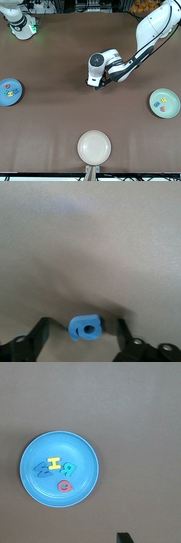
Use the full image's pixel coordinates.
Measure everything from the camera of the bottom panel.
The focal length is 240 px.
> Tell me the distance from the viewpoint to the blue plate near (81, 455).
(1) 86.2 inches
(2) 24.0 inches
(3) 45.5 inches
(2) 24.0 inches
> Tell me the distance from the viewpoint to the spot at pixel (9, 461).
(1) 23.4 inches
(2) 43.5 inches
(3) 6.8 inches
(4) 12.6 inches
(1) 23.4 inches
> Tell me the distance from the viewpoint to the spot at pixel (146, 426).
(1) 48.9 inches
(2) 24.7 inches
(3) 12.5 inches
(2) 24.7 inches
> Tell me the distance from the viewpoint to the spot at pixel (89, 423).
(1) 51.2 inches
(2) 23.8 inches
(2) 23.8 inches
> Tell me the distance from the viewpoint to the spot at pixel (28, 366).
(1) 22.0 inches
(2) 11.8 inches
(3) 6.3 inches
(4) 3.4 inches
(1) 22.0 inches
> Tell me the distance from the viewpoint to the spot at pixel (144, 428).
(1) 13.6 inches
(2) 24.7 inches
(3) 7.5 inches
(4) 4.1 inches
(2) 24.7 inches
